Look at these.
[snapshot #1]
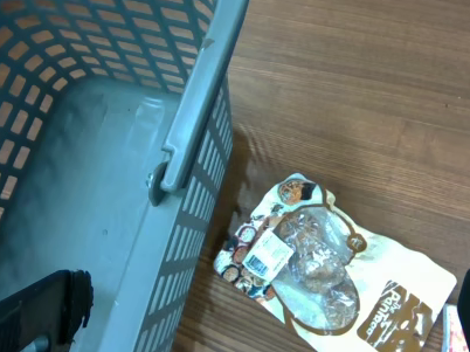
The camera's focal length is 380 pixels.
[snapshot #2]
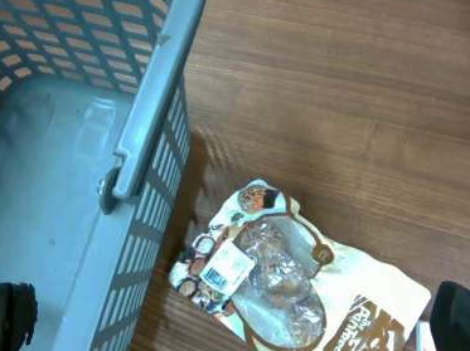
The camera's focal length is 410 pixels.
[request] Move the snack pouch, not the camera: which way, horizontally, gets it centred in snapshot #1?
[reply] left
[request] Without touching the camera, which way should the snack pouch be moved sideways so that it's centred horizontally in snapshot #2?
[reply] left
